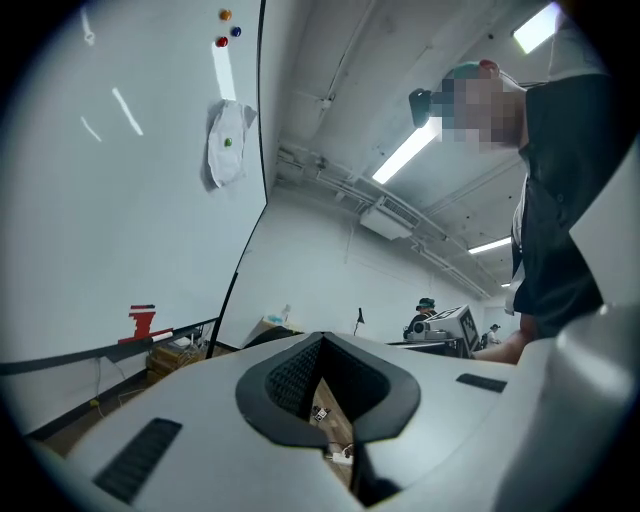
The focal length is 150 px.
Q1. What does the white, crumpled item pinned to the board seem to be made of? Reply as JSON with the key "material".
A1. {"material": "paper or thin plastic"}

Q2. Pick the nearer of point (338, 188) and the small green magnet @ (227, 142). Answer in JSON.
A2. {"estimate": "small green magnet @ (227, 142)"}

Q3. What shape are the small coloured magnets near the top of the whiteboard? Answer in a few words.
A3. Small and round.

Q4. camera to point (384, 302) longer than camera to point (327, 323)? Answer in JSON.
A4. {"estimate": true}

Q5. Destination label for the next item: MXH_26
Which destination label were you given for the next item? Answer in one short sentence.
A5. The destination label for the next item is MXH_26.

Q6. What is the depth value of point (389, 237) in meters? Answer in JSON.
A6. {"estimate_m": 3.02}

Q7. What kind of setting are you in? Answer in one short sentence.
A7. You are in an indoor workspace with white walls and ceiling lights.

